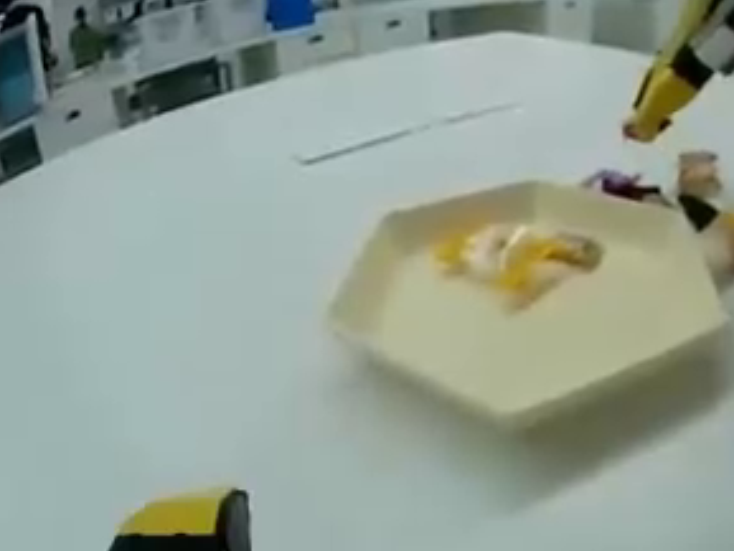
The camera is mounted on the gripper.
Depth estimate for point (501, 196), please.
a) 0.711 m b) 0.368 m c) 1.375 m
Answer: b
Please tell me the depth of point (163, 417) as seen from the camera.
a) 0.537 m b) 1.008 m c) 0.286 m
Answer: c
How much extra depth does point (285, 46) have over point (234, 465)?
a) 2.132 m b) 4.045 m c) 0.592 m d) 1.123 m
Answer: a
